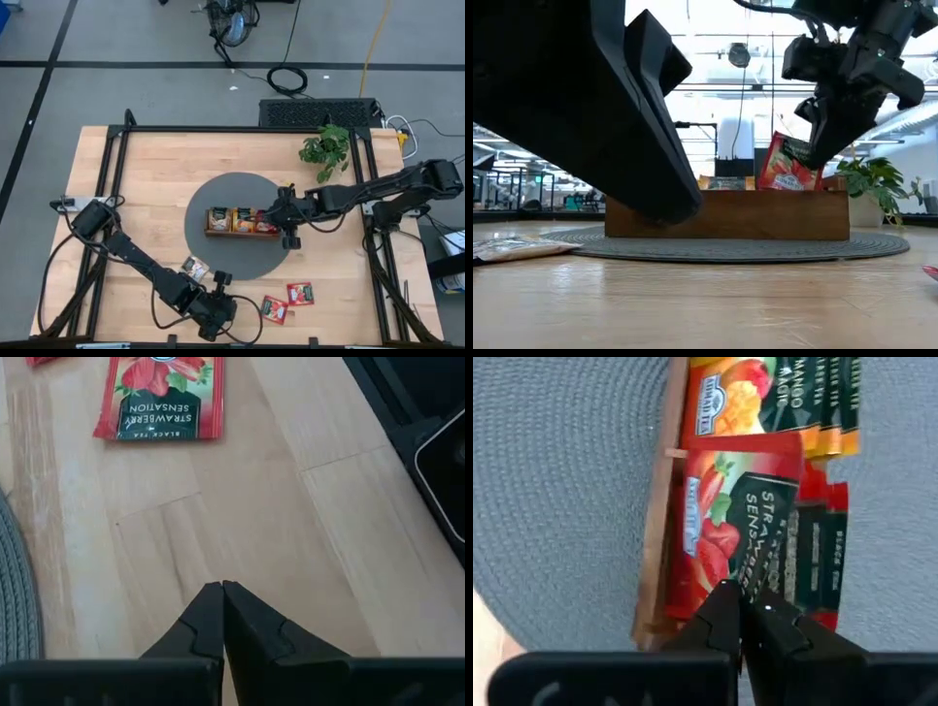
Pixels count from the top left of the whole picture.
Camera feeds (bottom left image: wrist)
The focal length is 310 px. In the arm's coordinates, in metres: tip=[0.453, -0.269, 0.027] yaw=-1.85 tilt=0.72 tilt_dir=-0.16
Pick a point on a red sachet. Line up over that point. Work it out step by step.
Red sachet: pixel (159, 396)
Where the gripper would land: (220, 602)
Gap right in the picture ≈ -0.028 m
Gap up in the picture ≈ 0.106 m
Picture right, in the arm's axes = (cos(yaw), sin(yaw)) = (cos(-1.85), sin(-1.85)) = (-0.276, -0.961)
Picture up, in the arm's axes = (-sin(yaw), cos(yaw)) = (0.961, -0.276)
Move = gap right × picture right + gap up × picture up = -0.028 × (-0.276, -0.961) + 0.106 × (0.961, -0.276) = (0.110, -0.002) m
New position = tip + move = (0.453, -0.269) + (0.110, -0.002) = (0.563, -0.271) m
Length of the move = √(0.110² + (-0.002)²) = 0.110 m
Lined up before moving (within 0.02 m)? 0.110 ≥ 0.02, so no
